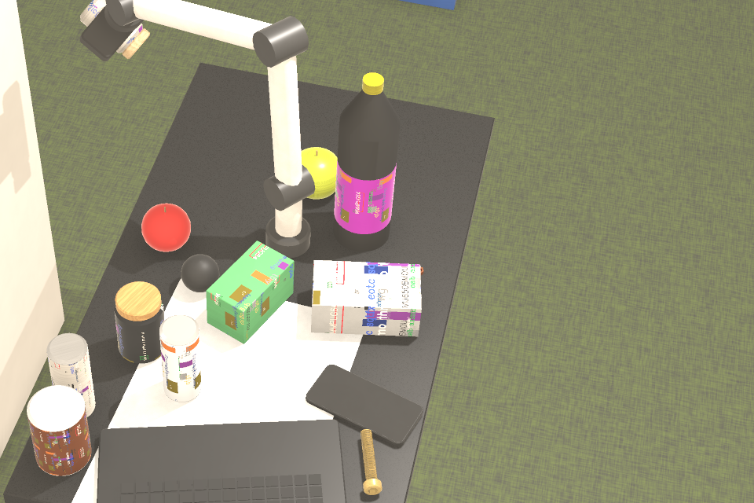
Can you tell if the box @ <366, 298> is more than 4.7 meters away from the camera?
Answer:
no
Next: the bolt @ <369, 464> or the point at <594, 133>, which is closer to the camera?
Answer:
bolt @ <369, 464>
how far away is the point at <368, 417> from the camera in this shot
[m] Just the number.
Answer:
2.02
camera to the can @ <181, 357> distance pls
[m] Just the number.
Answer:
1.95
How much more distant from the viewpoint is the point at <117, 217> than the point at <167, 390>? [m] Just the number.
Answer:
1.35
